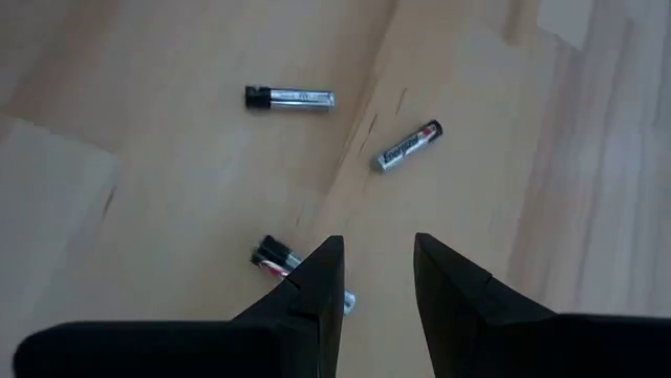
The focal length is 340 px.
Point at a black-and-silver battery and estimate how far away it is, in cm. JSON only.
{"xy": [264, 98], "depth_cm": 16.1}
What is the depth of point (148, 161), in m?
0.150
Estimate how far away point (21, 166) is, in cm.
13.7
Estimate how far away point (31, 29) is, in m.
0.147
